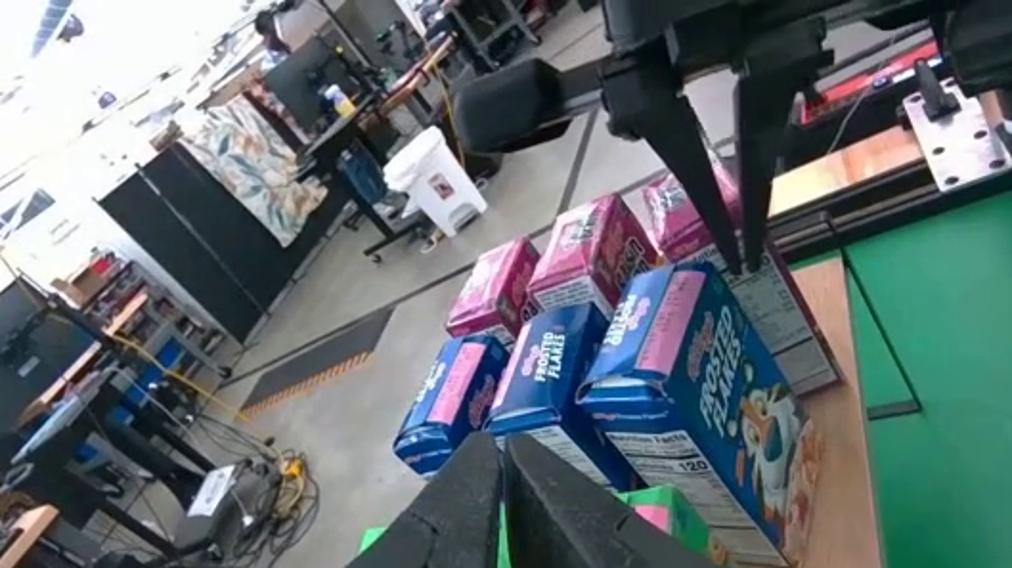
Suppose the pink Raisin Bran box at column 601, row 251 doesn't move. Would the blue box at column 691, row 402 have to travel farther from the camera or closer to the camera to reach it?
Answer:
farther
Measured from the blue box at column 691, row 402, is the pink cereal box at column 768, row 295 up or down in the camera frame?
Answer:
up
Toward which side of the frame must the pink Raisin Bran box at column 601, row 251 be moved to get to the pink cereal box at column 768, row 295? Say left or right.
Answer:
right
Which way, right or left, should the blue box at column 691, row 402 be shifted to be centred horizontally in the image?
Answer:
left
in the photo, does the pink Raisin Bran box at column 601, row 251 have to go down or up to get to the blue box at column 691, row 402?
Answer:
down
